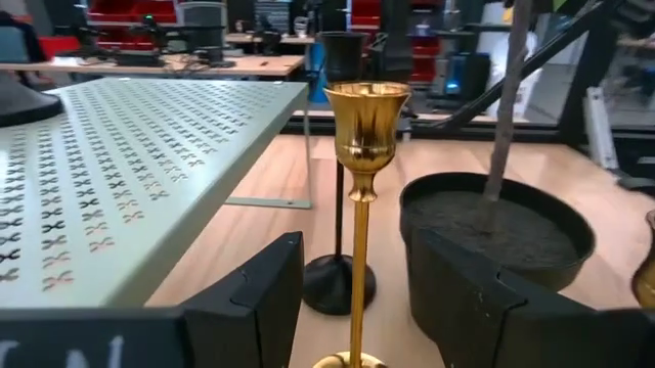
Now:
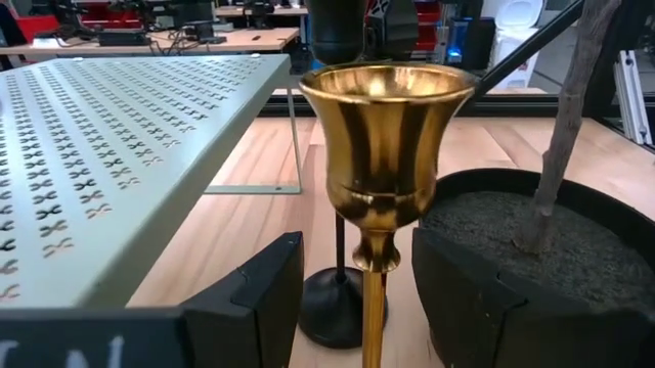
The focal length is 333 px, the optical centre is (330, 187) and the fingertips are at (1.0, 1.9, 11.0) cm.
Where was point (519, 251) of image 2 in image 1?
[475, 231]
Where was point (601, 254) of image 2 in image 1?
[539, 234]
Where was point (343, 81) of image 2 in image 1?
[346, 89]
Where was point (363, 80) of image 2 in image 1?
[357, 89]
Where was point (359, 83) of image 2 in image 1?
[354, 90]
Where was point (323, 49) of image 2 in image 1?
[333, 75]
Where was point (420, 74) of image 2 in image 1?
[387, 87]
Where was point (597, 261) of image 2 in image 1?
[536, 239]
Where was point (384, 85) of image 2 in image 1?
[368, 91]
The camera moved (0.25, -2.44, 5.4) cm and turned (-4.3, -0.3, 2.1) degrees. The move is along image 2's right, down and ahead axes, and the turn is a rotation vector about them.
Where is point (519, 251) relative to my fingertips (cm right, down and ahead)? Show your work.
Same point in image 1: (475, 231)
Lens distortion: small
Without the rotation = (475, 231) rotated by (4.3, 0.3, -2.1) degrees = (477, 201)
Shift in y = 201 − 251 = -50 px
Pixels from centre = 201 − 187 = 14 px
Depth = (focal length × move down − pixels from centre × move ahead) ÷ shift = (333 × (-2.44) − 14 × 5.4) ÷ (-50) = (-812.52 − 75.6) ÷ (-50) = -888.12 ÷ (-50) = 17.8 cm
Right of the camera = (x − centre x) × depth ÷ focal length = (519 − 330) × 17.8 ÷ 333 = 10.1 cm
Down from the camera = (y − centre y) × depth ÷ focal length = (251 − 187) × 17.8 ÷ 333 = 3.4 cm
From the fingertips = (right, down, depth) − fingertips = (10.1, 3.4, 17.8) − (1.0, 1.9, 11.0) = (9.1, 1.5, 6.8) cm
Between the fingers? no
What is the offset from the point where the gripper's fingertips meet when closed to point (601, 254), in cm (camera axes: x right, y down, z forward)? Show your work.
Same point in image 1: (539, 234)
Lens distortion: small
Without the rotation = (539, 234) rotated by (4.3, 0.3, -2.1) degrees = (541, 201)
Shift in x = 541 − 601 = -60 px
Pixels from centre = 541 − 330 = 211 px
Depth = (focal length × move right − pixels from centre × move ahead) ÷ shift = (333 × 0.25 − 211 × 5.4) ÷ (-60) = (83.25 − 1139.4) ÷ (-60) = -1056.15 ÷ (-60) = 17.6 cm
Right of the camera ≈ 14.5 cm
Down from the camera ≈ 3.6 cm
From the fingertips = (right, down, depth) − fingertips = (14.5, 3.6, 17.6) − (1.0, 1.9, 11.0) = (13.5, 1.7, 6.6) cm
Between the fingers? no
